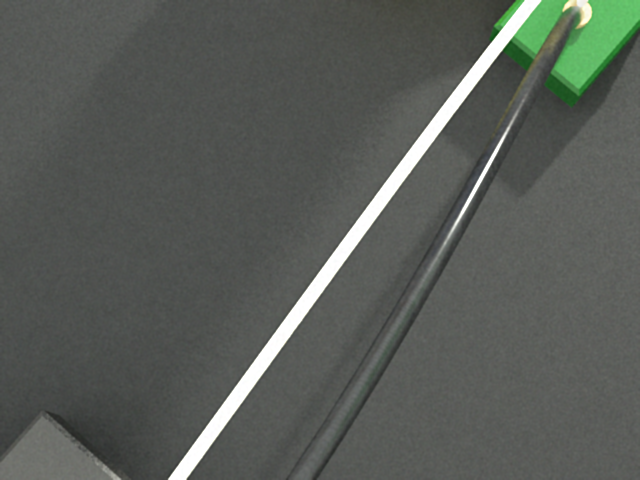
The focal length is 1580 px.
Looking at this photo, what's the depth of point <351, 405>?
About 54.4 cm.
How far away from the viewer does point <561, 455> sit?
About 72.6 cm.
Point <299, 137> is how far from the camera?
About 75.1 cm.
How far from the camera would you say point <471, 177> is?
About 60.1 cm.
camera to point <561, 39> distance pls
About 67.5 cm.
Find the distance between point <114, 472> and the camera.
About 68.5 cm.
Camera distance of point <267, 307>?
About 73.8 cm.
